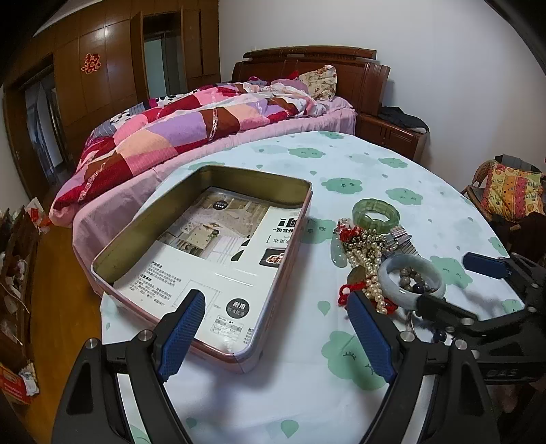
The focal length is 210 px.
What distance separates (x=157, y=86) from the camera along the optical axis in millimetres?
2808

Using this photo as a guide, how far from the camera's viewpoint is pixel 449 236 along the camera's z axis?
22.1cm

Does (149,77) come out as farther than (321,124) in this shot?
Yes

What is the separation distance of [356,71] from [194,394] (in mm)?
2020

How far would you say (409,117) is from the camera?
4.283ft

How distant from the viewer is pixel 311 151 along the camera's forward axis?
0.399 meters

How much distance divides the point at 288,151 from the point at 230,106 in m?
0.834

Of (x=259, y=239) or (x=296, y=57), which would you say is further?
(x=296, y=57)

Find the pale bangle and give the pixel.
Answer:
(411,277)

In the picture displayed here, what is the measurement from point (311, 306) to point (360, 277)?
5.3cm

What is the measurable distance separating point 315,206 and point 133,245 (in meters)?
0.224

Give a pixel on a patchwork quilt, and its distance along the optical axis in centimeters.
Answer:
(191,116), 84.0 centimeters

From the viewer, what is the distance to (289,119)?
1180 millimetres

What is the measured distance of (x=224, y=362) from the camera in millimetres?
97

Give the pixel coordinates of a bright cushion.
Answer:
(512, 191)

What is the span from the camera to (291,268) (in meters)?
0.190

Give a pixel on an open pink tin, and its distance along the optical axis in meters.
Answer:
(208, 260), 0.199 meters

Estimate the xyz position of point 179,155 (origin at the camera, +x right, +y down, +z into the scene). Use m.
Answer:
(-0.386, -0.277, 0.779)

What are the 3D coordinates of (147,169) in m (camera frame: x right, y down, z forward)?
(-0.492, -0.213, 0.704)

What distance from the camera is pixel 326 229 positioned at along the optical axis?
241mm

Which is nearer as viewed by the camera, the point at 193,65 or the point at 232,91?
the point at 232,91
